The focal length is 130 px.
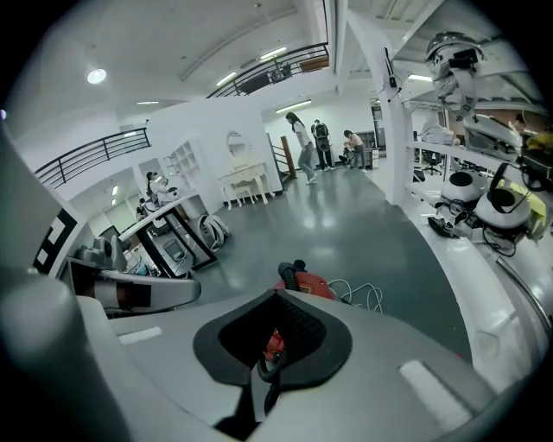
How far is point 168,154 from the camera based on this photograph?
114.74 inches

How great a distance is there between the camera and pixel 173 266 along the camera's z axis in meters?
1.550

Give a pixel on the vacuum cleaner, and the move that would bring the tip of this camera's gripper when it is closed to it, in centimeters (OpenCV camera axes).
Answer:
(313, 283), offset (12.9, 13.7, 29.0)

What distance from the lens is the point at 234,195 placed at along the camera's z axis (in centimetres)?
305.5

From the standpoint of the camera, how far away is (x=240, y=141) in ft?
7.937

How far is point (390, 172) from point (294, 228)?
1.340 metres

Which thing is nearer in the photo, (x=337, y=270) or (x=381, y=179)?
(x=337, y=270)

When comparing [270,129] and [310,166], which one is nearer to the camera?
[310,166]

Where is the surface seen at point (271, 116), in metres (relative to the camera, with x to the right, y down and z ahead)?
(-0.146, -3.959, 3.933)

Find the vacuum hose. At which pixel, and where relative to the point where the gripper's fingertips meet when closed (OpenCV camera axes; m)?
(292,273), offset (0.059, 0.097, 0.284)

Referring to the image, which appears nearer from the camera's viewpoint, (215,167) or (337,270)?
(337,270)

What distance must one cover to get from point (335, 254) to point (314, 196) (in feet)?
4.669

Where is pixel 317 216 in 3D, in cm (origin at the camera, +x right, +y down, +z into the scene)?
(53.2, -11.2, 162.0)

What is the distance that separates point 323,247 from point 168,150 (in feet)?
15.012

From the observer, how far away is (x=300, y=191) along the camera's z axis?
266.3cm

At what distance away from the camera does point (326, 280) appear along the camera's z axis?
0.846 m

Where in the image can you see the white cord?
(351, 292)

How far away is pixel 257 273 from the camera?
1.095m

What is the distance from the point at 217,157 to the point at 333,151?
3772 mm

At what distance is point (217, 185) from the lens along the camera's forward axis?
3.175m
